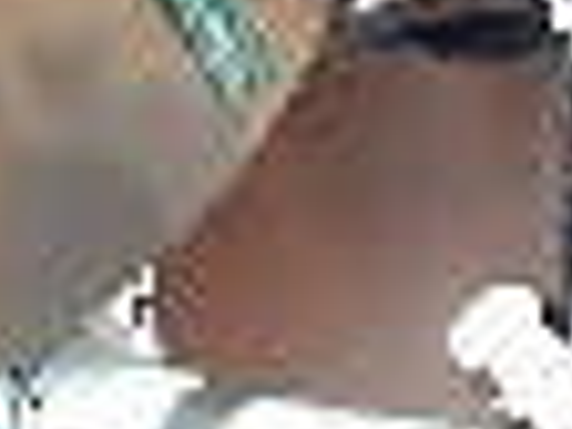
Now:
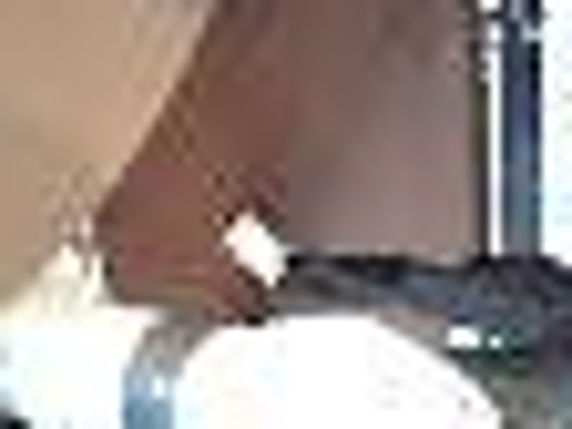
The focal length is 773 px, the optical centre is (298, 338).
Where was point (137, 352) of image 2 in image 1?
[172, 415]
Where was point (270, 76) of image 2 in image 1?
[364, 185]
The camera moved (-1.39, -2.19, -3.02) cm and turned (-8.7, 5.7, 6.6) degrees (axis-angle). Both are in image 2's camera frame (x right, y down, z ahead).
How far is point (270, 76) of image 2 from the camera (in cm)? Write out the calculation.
Same point in image 1: (364, 185)
Lens distortion: too large to triangulate
Estimated depth ≈ 188.2 cm
